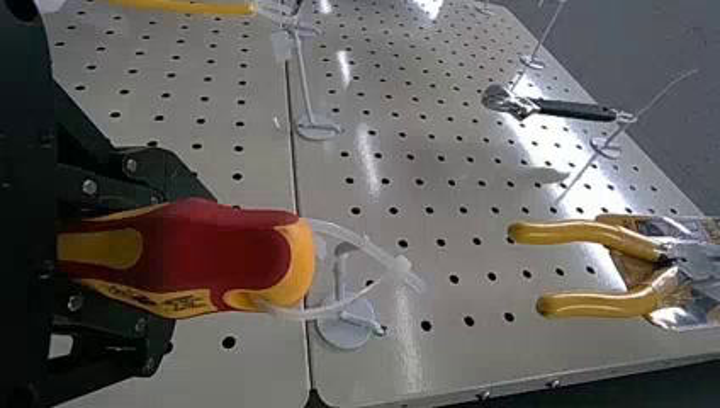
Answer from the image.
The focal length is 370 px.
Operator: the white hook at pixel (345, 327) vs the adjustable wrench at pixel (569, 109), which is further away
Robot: adjustable wrench
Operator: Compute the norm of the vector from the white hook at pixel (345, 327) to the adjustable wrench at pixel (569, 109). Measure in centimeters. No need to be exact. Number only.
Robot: 29
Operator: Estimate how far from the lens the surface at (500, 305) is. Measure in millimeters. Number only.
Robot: 240
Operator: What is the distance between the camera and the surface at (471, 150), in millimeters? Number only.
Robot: 343
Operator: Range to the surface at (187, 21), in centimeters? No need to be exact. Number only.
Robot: 38
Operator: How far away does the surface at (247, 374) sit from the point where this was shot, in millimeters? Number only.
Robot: 180
